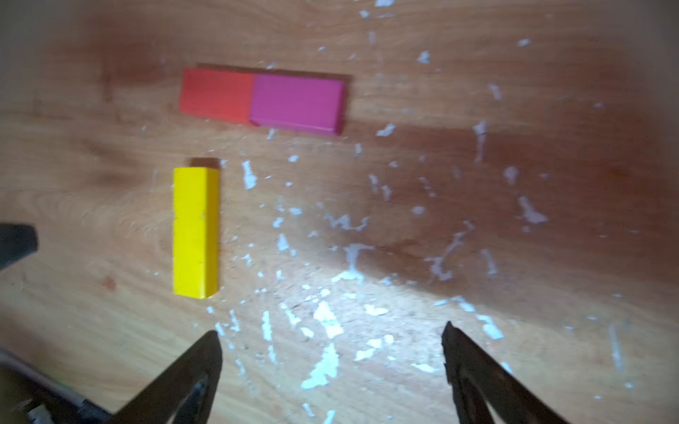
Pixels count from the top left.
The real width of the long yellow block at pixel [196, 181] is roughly 33 mm.
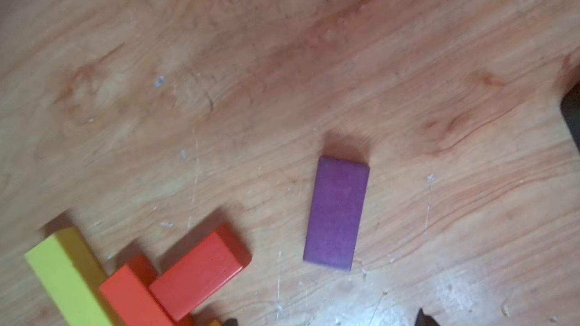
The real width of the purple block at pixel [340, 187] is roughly 28 mm.
